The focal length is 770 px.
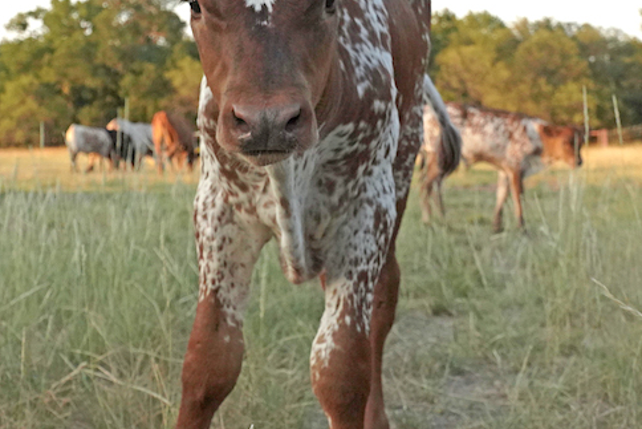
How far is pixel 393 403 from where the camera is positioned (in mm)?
3590

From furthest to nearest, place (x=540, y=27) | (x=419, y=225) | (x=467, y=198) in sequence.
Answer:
(x=540, y=27), (x=467, y=198), (x=419, y=225)

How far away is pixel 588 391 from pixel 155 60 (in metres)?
45.8

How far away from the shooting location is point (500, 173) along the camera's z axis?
11.9 metres

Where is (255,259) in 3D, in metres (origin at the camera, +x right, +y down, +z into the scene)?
(-0.23, 0.16, 2.65)

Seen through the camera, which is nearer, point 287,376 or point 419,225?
point 287,376

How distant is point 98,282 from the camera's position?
430cm

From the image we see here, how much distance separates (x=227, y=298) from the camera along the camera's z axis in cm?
254

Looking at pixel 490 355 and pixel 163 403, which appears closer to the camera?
pixel 163 403

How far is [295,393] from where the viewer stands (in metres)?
3.31

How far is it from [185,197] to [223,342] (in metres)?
5.09

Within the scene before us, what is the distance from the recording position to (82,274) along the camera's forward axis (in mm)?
4001

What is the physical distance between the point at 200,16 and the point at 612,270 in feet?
11.9

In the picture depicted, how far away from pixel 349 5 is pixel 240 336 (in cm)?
124

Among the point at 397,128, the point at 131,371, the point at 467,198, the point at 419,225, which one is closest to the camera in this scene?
the point at 397,128

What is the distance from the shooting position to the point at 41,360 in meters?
3.36

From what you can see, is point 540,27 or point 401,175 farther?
point 540,27

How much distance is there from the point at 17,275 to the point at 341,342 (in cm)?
222

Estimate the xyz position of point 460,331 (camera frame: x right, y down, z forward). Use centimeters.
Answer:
(84, 70, 466)

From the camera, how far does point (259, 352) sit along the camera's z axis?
3.53 metres

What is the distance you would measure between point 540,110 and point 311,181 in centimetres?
4238

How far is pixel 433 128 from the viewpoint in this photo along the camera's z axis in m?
11.8

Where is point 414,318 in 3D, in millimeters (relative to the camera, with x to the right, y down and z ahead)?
(622, 688, 5154)
